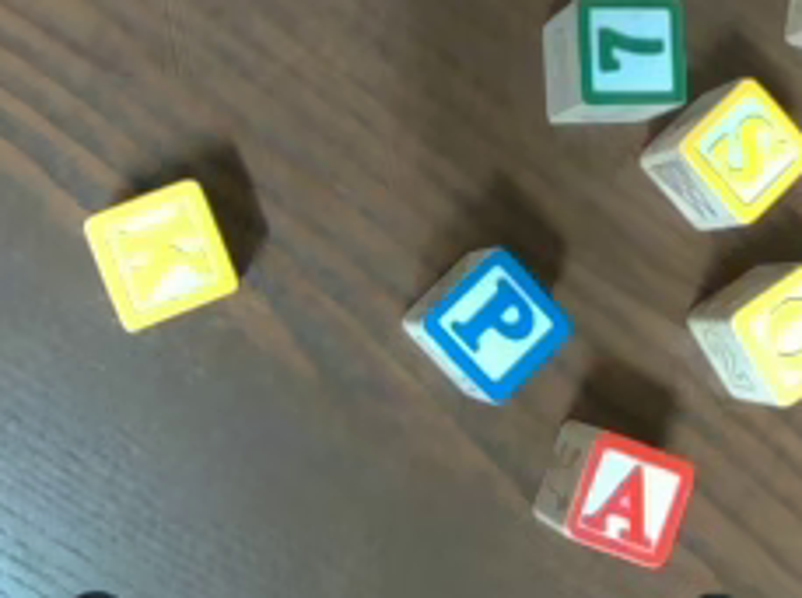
<question>What does the yellow block at (155, 239) measure across?
[A] 44 millimetres
[B] 64 millimetres
[C] 31 millimetres</question>
<answer>[C] 31 millimetres</answer>
<question>Width of the blue-lettered cube at (492, 326) please.
[A] 7 millimetres
[B] 73 millimetres
[C] 34 millimetres
[D] 16 millimetres</question>
<answer>[C] 34 millimetres</answer>
<question>Give me the depth of the yellow block at (155, 239).
[A] 53 millimetres
[B] 161 millimetres
[C] 93 millimetres
[D] 281 millimetres</question>
<answer>[D] 281 millimetres</answer>
<question>How far away from the viewer does the blue-lettered cube at (492, 326) sit?
[A] 547 millimetres
[B] 1015 millimetres
[C] 295 millimetres
[D] 1881 millimetres</question>
<answer>[C] 295 millimetres</answer>
